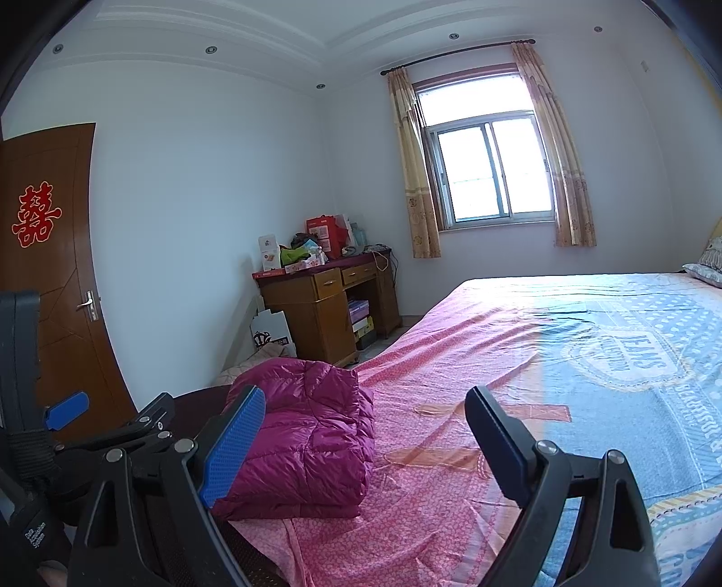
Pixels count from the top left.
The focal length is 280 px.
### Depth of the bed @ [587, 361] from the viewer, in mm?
450 mm

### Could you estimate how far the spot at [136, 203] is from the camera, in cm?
116.0 cm

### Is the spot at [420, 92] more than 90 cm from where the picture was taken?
yes

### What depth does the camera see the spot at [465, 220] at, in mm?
2216 mm

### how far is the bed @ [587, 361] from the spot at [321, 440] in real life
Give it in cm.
55.9 cm

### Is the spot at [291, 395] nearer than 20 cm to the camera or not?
no

